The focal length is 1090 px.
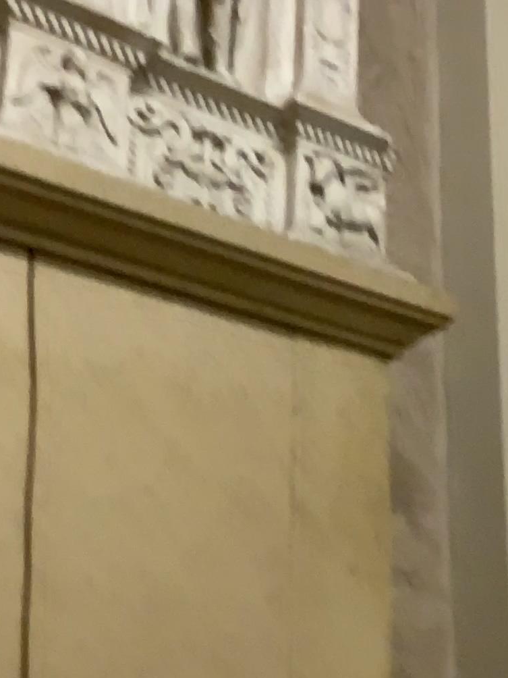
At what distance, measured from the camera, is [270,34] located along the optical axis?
7.18 ft

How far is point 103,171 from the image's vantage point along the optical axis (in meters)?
1.68

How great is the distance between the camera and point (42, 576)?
1.49 metres

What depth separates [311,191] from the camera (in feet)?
6.66

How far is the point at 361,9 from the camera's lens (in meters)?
2.62

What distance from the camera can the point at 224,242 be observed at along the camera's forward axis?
1740mm

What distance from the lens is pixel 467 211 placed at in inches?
98.2

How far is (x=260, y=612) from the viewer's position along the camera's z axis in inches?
66.9

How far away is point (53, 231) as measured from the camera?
162 cm

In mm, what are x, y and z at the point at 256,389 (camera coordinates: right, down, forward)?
(3, 84, 1808)

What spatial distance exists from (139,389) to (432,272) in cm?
100

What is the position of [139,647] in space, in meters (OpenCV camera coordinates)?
(-0.17, 0.45, 1.55)

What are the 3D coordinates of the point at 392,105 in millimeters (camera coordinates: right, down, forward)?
(321, -544, 2611)

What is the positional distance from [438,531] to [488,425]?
0.82 feet

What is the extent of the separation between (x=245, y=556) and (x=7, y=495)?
415mm
